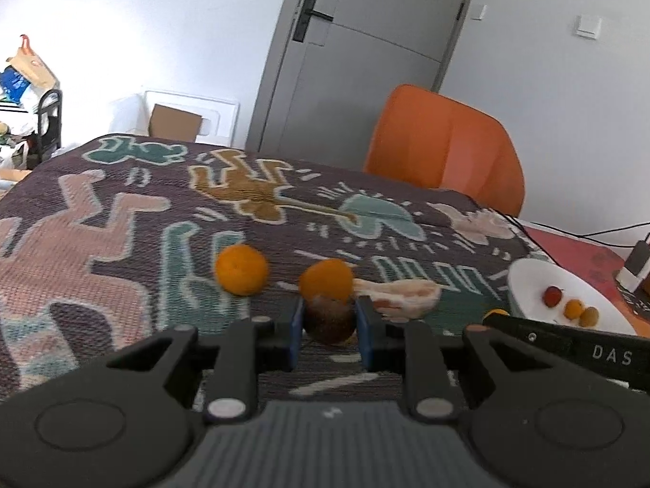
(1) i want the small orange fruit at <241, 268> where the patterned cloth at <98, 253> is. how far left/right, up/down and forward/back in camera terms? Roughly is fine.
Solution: 11 centimeters to the left, 1 centimeter up, 1 centimeter back
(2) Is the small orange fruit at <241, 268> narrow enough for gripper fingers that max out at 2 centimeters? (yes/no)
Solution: No
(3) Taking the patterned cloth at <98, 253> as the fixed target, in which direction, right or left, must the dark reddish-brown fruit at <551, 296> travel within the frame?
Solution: Left
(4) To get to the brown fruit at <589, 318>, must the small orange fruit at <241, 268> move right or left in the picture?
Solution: Right
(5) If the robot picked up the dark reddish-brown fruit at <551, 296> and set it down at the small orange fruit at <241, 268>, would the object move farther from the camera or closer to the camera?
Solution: Closer
